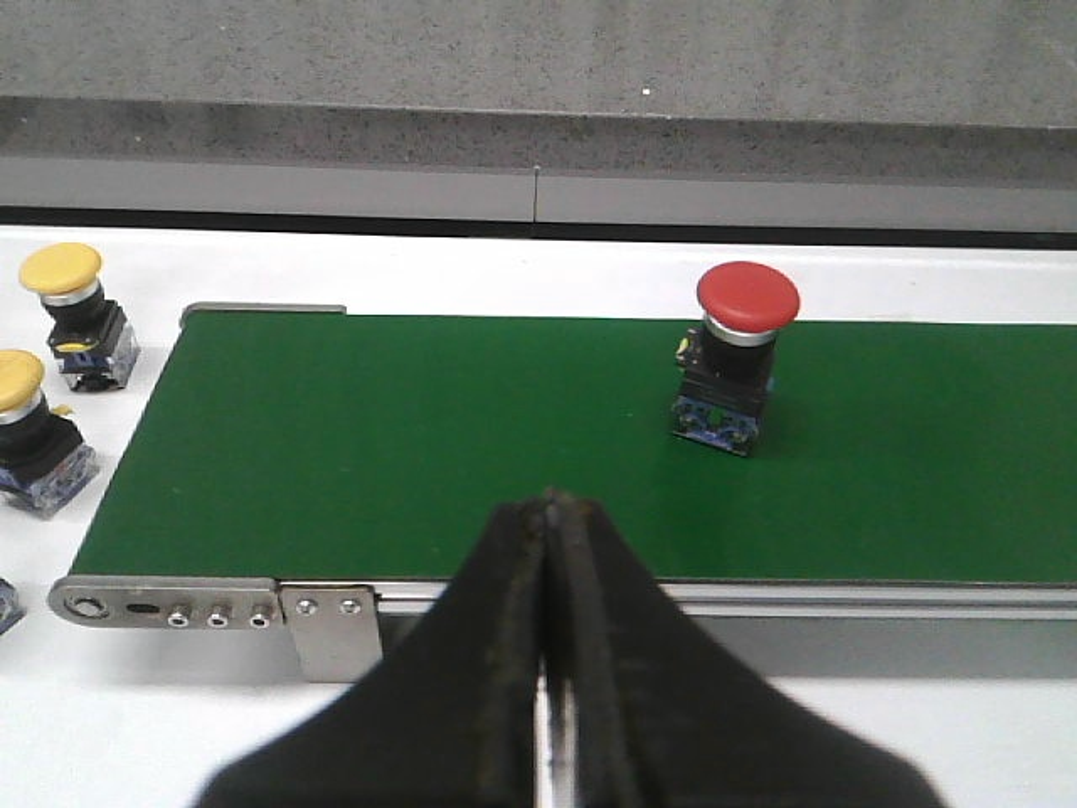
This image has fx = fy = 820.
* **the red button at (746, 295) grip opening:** 3.8 cm
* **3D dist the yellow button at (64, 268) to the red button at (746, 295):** 33.2 cm
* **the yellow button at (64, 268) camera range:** 41.5 cm
